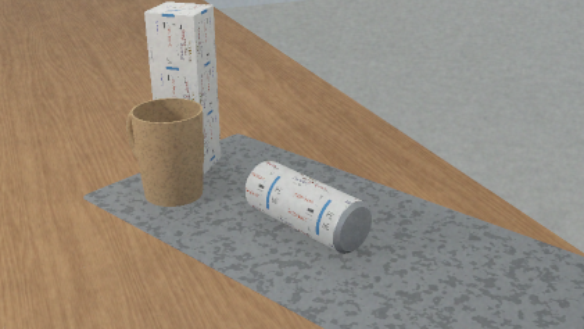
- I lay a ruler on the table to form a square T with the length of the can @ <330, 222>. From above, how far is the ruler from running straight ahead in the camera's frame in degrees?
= 46
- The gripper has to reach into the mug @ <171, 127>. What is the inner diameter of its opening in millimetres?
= 71
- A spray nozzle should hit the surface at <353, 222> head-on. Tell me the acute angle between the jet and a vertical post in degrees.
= 89
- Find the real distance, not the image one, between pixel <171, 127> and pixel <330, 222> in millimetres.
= 193
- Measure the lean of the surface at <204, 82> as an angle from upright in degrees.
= 0
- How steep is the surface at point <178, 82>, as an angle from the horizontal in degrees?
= 90
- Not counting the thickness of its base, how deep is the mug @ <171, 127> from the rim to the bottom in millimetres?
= 93
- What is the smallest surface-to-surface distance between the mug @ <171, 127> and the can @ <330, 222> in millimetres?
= 59
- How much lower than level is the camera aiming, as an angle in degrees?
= 25
